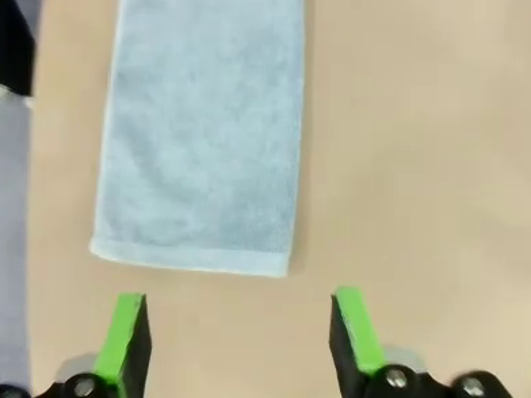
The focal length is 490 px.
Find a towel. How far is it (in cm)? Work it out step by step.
Pixel: (198, 176)
Edges: (113, 64), (303, 83)
Apparent span = sqrt((303 - 113)**2 + (83 - 64)**2) = 191 px
Physical span ~ 17.4 cm
Depth = focal length * physical span / apparent span = 490 * 17.4 / 191 = 44.6 cm
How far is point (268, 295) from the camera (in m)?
0.410
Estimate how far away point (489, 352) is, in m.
0.384
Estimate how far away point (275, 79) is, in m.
0.419
